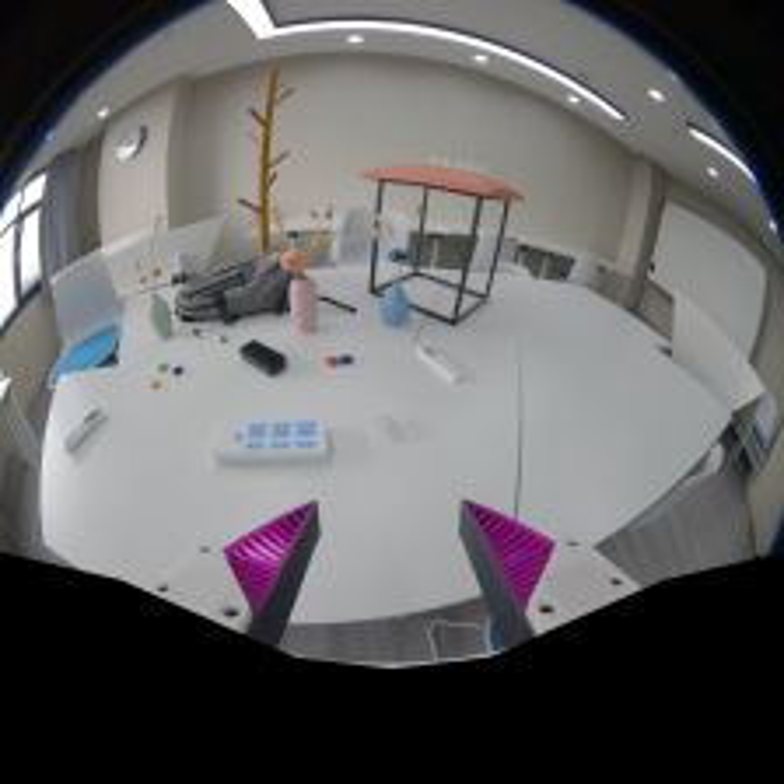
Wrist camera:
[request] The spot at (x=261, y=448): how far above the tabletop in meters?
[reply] about 0.029 m
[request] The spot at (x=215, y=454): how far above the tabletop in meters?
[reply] about 0.026 m
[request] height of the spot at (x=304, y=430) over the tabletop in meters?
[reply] about 0.031 m
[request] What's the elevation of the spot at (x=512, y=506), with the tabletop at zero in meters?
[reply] about 0.000 m
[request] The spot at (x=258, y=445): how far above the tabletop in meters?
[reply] about 0.030 m
